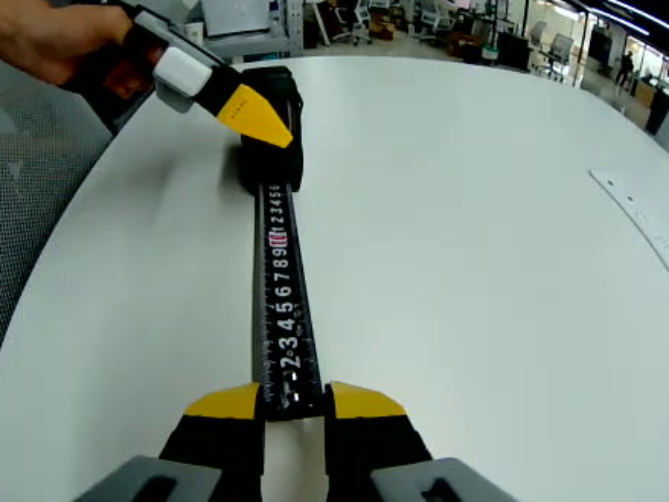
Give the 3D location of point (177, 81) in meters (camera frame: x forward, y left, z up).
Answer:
(0.163, 0.095, 0.105)

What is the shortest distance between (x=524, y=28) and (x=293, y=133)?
5.746m

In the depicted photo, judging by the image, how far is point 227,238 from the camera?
207 millimetres

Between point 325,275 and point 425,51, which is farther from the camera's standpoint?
point 425,51

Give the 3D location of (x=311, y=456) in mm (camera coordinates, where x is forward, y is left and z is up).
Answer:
(120, 7, -90)

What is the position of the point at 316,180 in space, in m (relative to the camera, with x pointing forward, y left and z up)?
(0.256, 0.014, 0.057)

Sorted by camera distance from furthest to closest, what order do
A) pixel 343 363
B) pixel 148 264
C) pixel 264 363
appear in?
1. pixel 148 264
2. pixel 343 363
3. pixel 264 363

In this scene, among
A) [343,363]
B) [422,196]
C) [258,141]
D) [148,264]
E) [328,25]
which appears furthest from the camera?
[328,25]

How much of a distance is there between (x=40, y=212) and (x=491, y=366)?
15.43 inches

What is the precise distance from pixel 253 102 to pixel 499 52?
5032mm

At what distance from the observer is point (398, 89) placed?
1.401 ft

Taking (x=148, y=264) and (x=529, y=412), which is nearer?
(x=529, y=412)

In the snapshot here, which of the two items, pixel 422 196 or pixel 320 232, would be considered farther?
pixel 422 196

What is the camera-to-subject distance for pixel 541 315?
0.173 meters

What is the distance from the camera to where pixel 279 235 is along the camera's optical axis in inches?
7.40

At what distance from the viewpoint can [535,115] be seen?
0.419m

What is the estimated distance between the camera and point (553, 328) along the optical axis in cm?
16.6

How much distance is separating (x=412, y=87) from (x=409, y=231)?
0.327 m

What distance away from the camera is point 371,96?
0.397m

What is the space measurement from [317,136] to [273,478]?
0.291 meters

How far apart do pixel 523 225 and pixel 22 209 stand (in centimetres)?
44.9

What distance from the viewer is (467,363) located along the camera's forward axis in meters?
0.154

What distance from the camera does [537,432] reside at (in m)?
0.123
